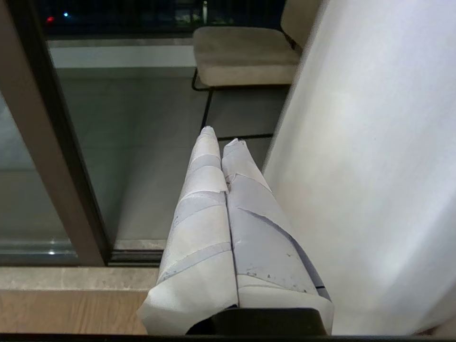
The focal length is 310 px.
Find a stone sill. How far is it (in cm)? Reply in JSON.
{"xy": [8, 278], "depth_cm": 105.3}
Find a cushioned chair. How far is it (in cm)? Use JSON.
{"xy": [242, 57], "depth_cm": 150.7}
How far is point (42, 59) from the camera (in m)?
0.633
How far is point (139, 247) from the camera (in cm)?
120.6
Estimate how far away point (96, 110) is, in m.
1.874
